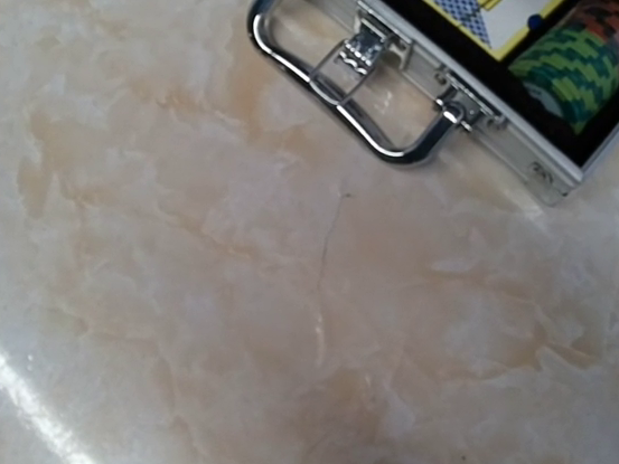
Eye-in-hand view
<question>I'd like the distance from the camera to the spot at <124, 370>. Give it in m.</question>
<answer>0.21 m</answer>
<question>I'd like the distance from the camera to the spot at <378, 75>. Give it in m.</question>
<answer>0.25 m</answer>
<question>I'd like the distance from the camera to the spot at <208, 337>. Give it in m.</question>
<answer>0.22 m</answer>
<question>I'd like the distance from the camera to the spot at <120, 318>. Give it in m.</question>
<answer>0.22 m</answer>
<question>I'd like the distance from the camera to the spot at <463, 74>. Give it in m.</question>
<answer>0.22 m</answer>
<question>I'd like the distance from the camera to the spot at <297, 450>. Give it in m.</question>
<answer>0.21 m</answer>
